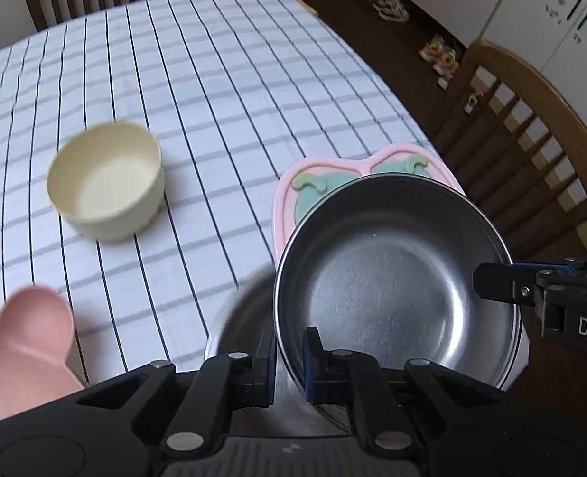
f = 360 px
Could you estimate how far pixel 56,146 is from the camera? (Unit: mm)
349 mm

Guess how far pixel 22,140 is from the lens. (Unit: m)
0.346 m

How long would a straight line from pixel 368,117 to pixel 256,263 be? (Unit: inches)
9.8 in

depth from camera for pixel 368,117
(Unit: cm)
43.5 cm

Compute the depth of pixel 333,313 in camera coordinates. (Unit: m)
0.166 m

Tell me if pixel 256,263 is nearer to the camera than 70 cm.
yep

